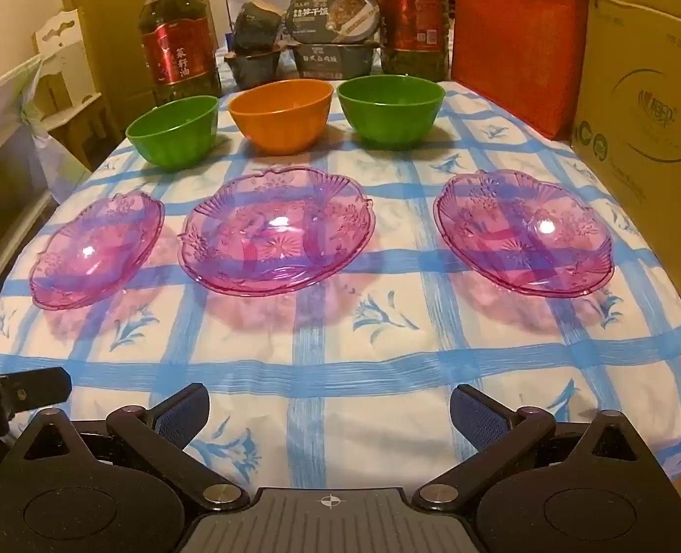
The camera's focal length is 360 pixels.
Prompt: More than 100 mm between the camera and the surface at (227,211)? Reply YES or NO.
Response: YES

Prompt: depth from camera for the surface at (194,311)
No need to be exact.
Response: 309 mm

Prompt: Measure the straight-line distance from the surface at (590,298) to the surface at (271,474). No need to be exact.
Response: 309 mm

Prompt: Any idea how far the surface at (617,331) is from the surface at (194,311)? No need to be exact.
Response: 381 mm

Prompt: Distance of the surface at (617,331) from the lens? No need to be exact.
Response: 261 mm

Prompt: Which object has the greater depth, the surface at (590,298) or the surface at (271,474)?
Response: the surface at (590,298)

